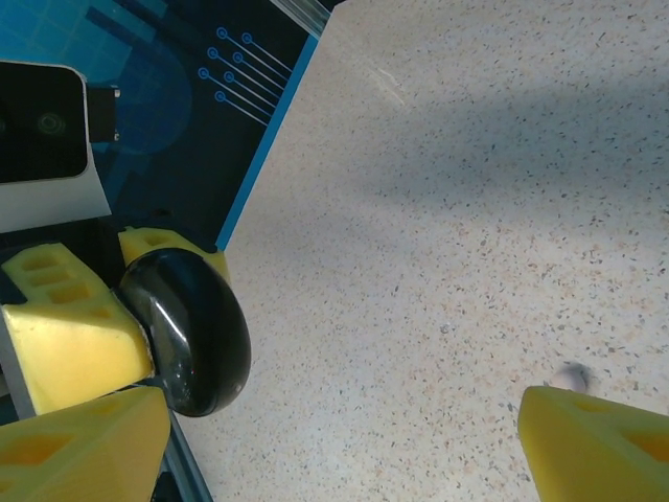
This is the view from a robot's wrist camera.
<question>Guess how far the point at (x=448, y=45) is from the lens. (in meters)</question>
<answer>0.424 m</answer>
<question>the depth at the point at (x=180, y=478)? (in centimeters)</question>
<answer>50.8 cm</answer>
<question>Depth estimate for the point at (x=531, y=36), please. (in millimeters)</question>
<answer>344 mm</answer>
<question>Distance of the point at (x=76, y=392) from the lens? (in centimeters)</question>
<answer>10.9 cm</answer>
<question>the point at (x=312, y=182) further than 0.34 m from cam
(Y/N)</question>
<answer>Y</answer>
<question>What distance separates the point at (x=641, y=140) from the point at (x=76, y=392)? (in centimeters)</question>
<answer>31.3 cm</answer>
